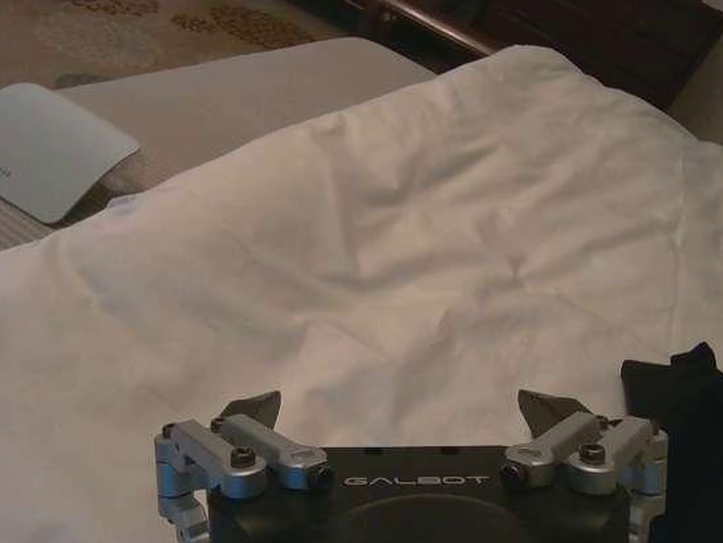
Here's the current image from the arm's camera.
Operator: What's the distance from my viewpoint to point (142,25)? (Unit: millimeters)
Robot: 2183 millimeters
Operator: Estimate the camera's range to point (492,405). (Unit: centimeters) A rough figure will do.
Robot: 38 centimeters
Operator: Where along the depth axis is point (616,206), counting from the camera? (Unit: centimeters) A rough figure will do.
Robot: 75 centimeters
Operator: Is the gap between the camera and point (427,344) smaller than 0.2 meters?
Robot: No
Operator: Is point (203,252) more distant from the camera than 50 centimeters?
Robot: No
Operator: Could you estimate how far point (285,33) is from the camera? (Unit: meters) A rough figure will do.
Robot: 2.70 meters
